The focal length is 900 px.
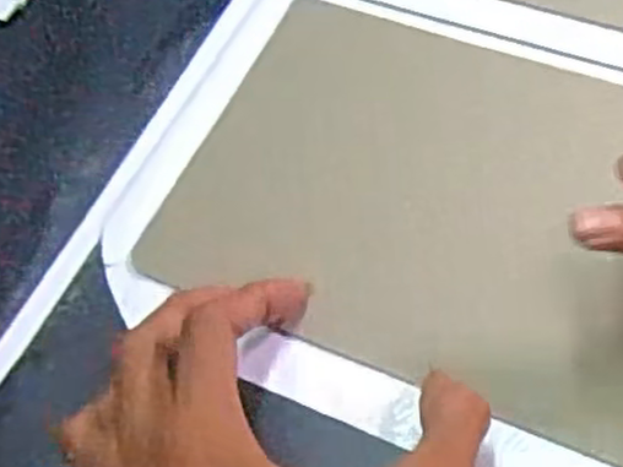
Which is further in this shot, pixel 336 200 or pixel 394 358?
pixel 336 200

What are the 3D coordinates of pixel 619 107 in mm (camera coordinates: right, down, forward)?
(125, -51, 349)

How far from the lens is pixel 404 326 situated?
0.33 meters

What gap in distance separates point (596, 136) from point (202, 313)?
0.17 meters

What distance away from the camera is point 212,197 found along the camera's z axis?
37.1 cm

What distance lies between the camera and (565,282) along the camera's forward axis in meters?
0.32

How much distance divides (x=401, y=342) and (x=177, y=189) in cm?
11.2

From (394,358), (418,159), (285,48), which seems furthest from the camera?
(285,48)

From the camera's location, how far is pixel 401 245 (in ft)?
1.14

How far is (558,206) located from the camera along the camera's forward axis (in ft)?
1.11

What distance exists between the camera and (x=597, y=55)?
36.1cm

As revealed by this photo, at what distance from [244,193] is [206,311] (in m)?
0.07

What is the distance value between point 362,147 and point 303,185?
0.093ft

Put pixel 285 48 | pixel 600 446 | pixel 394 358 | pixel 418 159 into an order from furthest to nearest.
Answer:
pixel 285 48 > pixel 418 159 > pixel 394 358 > pixel 600 446

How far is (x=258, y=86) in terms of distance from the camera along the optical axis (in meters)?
0.39

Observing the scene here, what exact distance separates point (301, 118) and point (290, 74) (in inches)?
0.94

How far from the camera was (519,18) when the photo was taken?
37.9cm

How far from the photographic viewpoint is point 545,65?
14.33 inches

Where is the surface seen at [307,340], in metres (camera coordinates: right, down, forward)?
(-0.001, 0.038, 0.335)

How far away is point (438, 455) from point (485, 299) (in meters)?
0.07

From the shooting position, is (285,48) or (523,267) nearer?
(523,267)

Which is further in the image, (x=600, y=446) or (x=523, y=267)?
(x=523, y=267)

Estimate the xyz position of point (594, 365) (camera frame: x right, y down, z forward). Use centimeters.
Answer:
(9.8, 4.7, 30.9)
